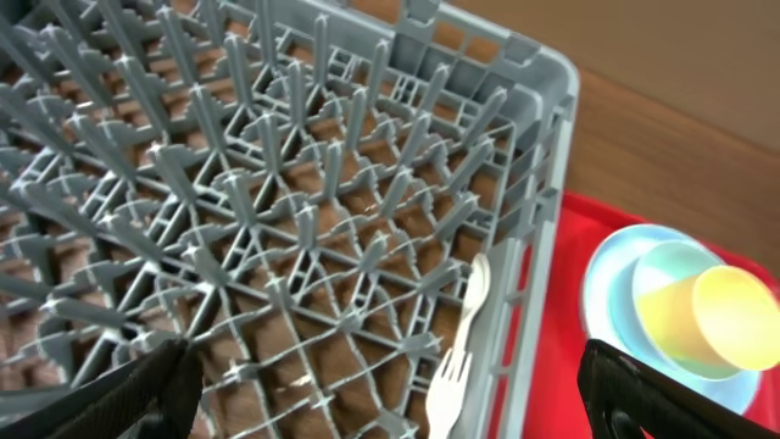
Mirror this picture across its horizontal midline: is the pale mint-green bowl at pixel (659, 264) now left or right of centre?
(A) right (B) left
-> (A)
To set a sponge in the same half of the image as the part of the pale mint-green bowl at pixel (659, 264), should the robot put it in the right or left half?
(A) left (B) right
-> (B)
